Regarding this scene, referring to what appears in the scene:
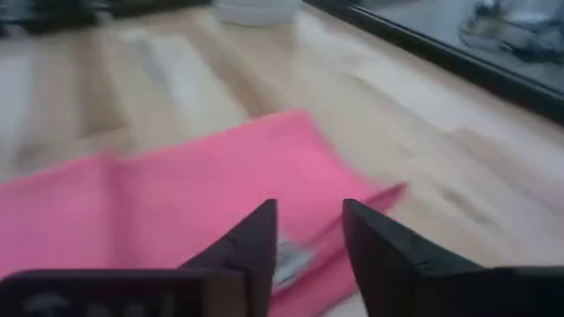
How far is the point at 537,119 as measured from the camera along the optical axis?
0.815 ft

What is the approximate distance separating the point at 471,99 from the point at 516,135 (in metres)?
0.055

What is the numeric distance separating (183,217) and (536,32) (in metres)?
3.344

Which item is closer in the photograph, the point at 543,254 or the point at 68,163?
the point at 543,254

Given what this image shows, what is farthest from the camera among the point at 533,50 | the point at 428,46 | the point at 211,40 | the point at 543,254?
the point at 533,50

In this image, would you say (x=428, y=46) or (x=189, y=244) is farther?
(x=428, y=46)

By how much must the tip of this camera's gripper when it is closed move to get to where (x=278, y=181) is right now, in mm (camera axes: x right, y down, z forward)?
(-15, -4, 89)

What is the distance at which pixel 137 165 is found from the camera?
0.688 feet

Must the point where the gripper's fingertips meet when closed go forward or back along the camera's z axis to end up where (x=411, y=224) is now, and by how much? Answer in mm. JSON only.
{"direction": "forward", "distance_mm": 63}

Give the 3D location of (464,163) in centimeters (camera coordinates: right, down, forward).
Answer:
(13.4, 0.2, 21.0)

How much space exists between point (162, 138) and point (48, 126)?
0.106 m

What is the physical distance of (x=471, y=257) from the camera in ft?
0.515

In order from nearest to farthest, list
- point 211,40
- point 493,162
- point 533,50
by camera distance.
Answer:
point 493,162, point 211,40, point 533,50

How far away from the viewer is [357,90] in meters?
0.286

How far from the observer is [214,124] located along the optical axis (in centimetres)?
24.6

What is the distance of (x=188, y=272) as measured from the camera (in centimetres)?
3.5

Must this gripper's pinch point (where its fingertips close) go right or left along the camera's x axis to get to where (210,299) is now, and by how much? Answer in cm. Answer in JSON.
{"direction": "left", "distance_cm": 2.0}

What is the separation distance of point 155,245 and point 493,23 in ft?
11.428

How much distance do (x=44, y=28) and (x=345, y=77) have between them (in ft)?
1.377

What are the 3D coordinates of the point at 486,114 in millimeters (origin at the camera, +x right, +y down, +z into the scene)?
(182, -41, 254)

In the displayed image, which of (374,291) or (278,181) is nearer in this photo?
(374,291)

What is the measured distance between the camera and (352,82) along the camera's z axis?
0.296 m

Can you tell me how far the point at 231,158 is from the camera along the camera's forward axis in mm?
215

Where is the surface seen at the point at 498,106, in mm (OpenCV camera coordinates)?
(200, -50, 263)

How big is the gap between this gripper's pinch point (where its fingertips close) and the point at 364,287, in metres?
0.034

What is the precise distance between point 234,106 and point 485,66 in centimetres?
25.3

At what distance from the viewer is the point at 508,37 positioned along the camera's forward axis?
2453 mm
